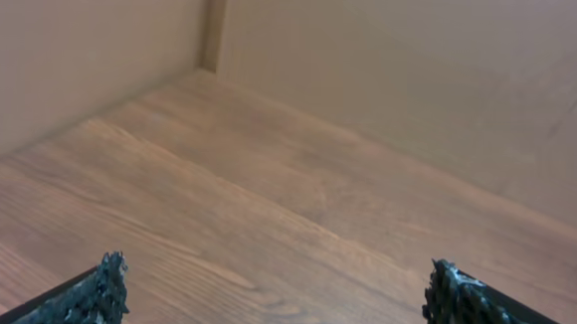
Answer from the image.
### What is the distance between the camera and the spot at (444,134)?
78.9 cm

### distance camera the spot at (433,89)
75.0 cm

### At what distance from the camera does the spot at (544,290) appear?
58.2 cm

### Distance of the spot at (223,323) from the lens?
39.5 cm

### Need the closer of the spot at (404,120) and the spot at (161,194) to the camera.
the spot at (161,194)

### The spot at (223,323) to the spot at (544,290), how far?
57.2 cm

